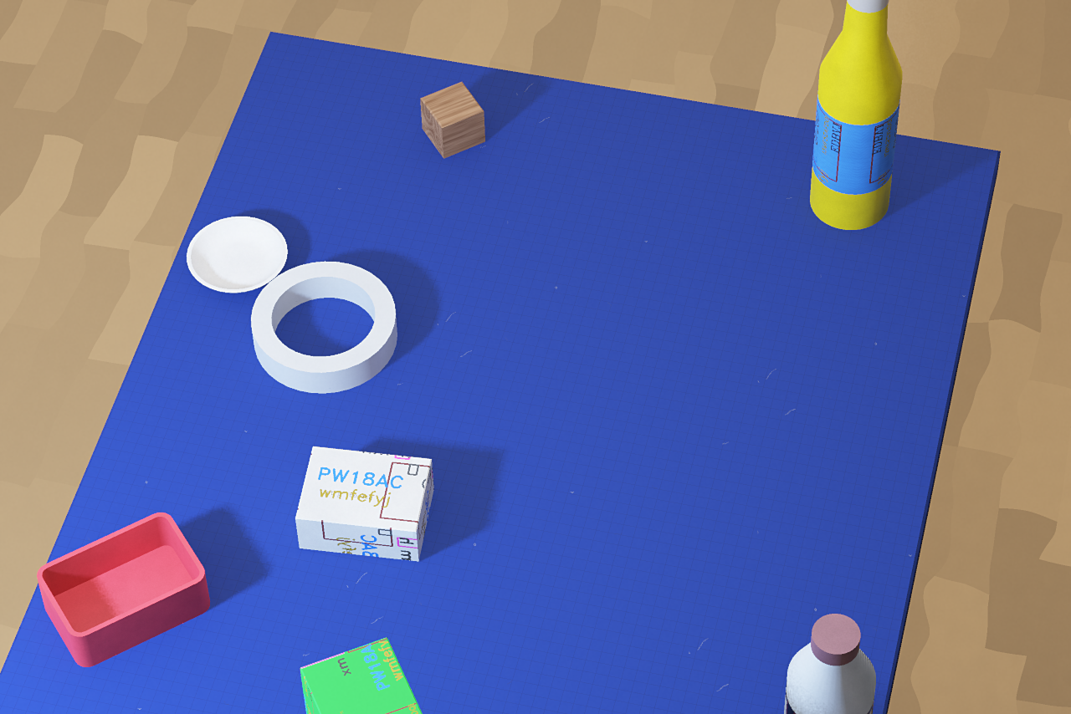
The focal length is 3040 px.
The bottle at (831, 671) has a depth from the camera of 1.88 m.
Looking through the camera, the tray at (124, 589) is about 2.10 m away.
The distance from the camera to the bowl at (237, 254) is 2.28 m.
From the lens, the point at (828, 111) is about 2.21 m away.
